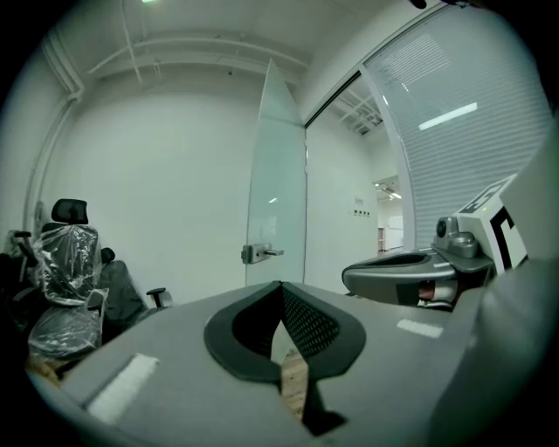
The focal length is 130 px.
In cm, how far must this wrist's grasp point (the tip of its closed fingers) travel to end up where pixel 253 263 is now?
39.9

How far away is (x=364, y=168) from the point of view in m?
2.188

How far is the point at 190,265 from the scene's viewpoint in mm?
1098

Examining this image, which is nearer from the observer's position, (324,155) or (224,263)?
(224,263)

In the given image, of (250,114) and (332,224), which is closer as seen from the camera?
(250,114)

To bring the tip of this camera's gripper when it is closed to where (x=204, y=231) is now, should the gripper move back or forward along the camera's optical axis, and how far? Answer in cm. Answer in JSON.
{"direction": "forward", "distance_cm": 105.7}

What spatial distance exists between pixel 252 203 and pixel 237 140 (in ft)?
4.022

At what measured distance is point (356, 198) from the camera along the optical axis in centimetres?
204.7

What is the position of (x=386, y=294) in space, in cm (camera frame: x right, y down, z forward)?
(8.9, 6.1, 8.5)

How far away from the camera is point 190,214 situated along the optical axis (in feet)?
3.664

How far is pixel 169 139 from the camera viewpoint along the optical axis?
1.005 meters

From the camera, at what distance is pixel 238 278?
1277mm

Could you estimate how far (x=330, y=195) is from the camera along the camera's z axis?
1.797 meters

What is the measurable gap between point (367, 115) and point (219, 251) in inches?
123.95

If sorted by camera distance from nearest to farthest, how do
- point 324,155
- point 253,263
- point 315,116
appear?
point 253,263 < point 315,116 < point 324,155

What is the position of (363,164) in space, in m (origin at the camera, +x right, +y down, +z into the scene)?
(1.608, -1.115, 2.185)

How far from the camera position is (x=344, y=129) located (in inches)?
80.21

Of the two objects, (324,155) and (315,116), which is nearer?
(315,116)

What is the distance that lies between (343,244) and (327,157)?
1348 millimetres

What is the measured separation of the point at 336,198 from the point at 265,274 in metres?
1.663

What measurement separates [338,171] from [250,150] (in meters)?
1.351

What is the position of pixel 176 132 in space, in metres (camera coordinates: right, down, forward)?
(-1.109, -0.965, 1.030)

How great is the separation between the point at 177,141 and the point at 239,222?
3.608ft

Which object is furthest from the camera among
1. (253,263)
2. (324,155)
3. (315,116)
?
(324,155)

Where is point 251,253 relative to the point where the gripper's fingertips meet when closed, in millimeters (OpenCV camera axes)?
(-112, 62, 359)

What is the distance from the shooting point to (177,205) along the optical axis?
1.064 meters

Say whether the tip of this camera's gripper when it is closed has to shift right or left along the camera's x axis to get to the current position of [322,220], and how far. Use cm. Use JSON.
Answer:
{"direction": "right", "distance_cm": 55.9}
